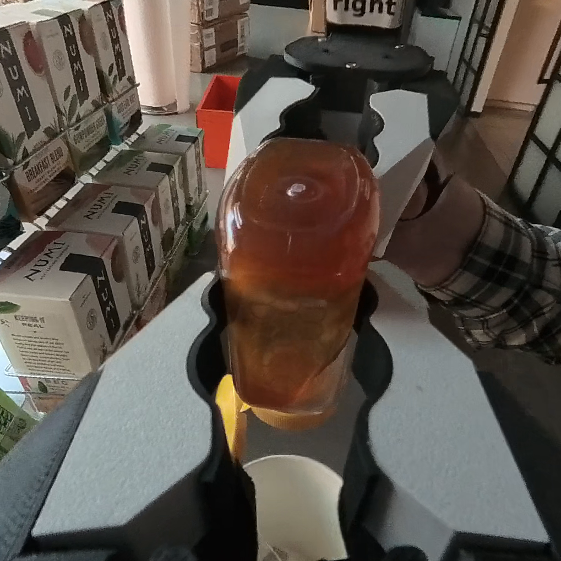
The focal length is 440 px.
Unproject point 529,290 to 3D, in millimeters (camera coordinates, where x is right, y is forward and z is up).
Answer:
(200, 349, -12)

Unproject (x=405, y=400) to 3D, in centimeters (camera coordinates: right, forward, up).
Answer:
(2.4, 8.2, -2.4)

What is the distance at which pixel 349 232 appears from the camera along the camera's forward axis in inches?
4.31

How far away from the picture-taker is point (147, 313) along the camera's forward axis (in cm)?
45.7

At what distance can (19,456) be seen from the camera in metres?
0.07

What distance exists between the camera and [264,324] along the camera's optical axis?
121 mm

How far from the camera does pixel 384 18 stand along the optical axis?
23.9 cm

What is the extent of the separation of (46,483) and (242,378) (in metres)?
0.07

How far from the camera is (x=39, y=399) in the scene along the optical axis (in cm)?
36.5

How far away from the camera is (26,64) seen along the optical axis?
1.226ft

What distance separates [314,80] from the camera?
21.8cm

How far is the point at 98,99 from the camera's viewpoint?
48.9cm

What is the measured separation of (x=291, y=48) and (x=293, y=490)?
0.820 ft

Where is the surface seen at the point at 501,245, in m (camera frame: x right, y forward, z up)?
(0.175, 0.347, 0.024)
